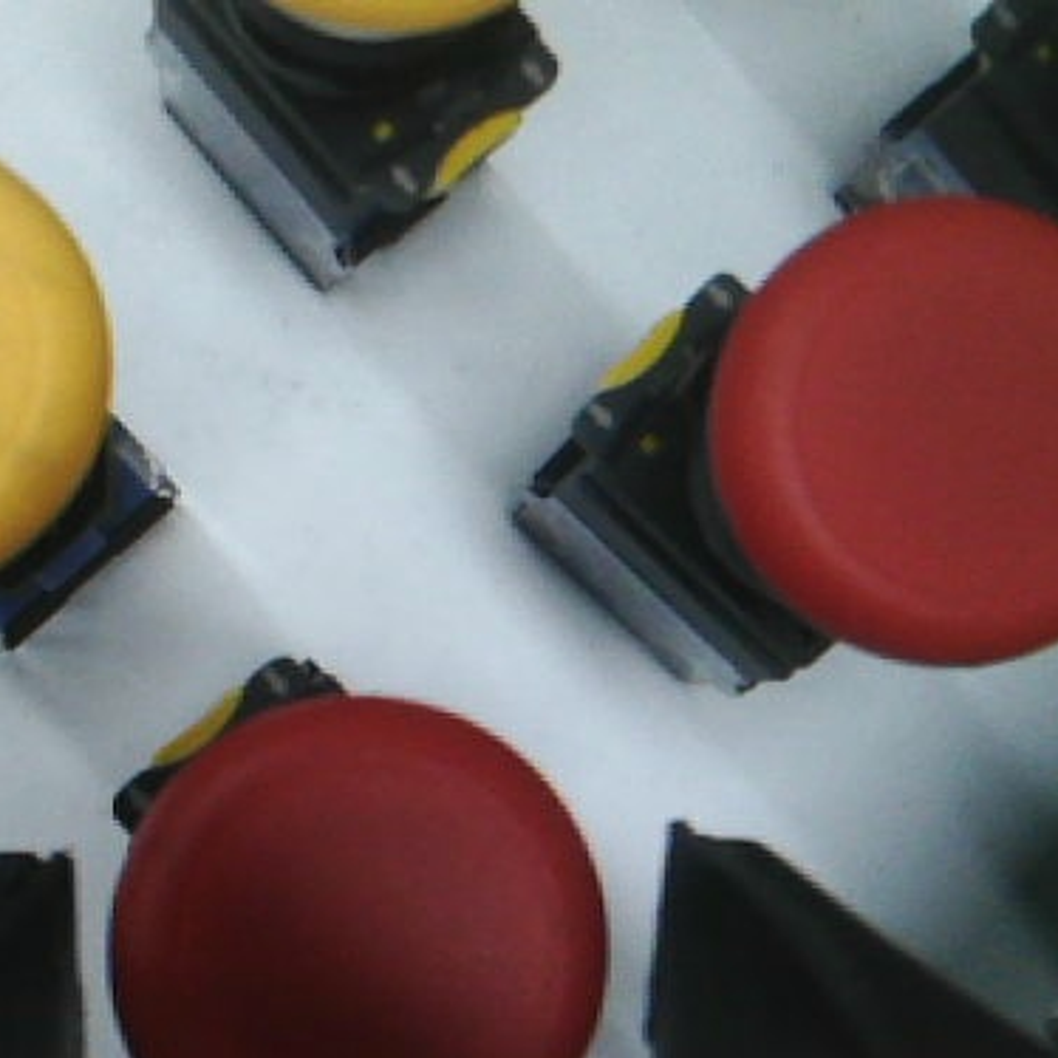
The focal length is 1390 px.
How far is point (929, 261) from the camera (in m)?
0.113
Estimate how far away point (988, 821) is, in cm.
18.9
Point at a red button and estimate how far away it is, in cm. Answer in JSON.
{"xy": [355, 946], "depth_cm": 10.5}
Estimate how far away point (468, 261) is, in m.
0.186
